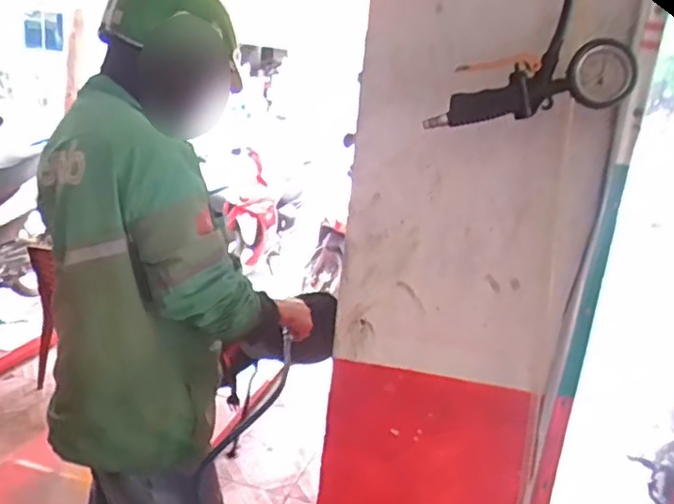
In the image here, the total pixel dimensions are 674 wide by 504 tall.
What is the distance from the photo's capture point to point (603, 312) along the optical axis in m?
2.17

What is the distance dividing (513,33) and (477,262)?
291 millimetres

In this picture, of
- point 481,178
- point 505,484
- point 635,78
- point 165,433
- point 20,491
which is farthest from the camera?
point 20,491

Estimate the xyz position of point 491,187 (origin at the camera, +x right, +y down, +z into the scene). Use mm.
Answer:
(200, -83, 813)

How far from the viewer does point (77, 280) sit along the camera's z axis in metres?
0.98

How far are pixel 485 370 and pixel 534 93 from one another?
0.39 meters

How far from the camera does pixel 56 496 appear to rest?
2002 millimetres

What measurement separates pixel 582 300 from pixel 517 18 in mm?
357

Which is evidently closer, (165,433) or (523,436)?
(523,436)

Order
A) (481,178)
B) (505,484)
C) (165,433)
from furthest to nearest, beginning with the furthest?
1. (165,433)
2. (505,484)
3. (481,178)

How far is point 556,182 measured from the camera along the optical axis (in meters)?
0.80

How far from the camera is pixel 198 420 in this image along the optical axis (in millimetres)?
1157

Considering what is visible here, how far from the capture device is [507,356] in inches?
34.72

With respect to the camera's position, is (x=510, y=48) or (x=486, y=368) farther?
(x=486, y=368)

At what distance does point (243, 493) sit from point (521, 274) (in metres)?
1.73

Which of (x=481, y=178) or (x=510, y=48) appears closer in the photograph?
(x=510, y=48)

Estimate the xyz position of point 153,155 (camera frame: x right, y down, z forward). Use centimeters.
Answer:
(-27.4, -14.4, 94.4)

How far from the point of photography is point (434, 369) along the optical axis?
902 millimetres

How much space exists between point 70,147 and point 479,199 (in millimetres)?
629

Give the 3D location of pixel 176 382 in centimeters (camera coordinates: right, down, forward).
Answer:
(-27.6, 22.4, 108.6)

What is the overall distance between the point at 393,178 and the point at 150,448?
0.63 m

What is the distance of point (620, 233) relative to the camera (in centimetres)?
189.0

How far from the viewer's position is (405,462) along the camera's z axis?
941 mm
